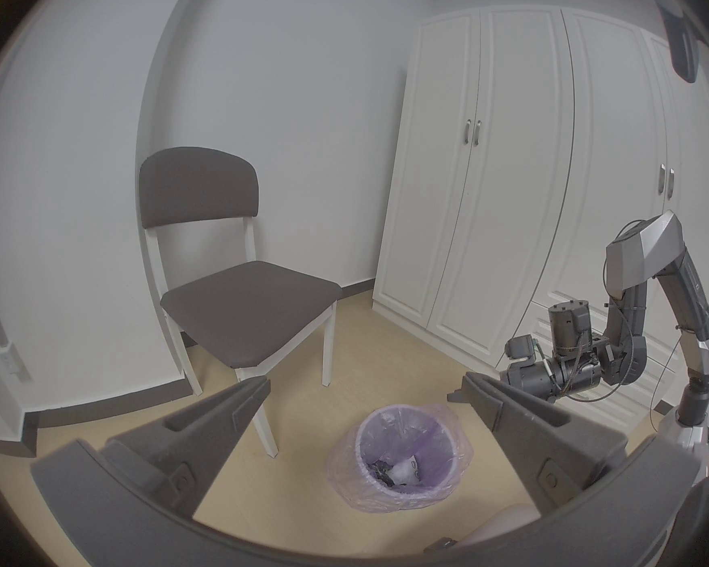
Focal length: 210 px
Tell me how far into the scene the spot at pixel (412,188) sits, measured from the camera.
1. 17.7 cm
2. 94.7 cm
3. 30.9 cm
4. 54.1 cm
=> 2
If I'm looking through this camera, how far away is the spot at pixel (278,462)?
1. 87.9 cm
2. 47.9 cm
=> 2
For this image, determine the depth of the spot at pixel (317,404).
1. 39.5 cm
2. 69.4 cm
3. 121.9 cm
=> 2
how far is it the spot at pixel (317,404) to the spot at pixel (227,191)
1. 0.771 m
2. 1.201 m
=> 1
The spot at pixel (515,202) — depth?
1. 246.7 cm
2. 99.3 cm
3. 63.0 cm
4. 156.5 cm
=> 3
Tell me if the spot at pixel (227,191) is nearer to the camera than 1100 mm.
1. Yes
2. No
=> 1
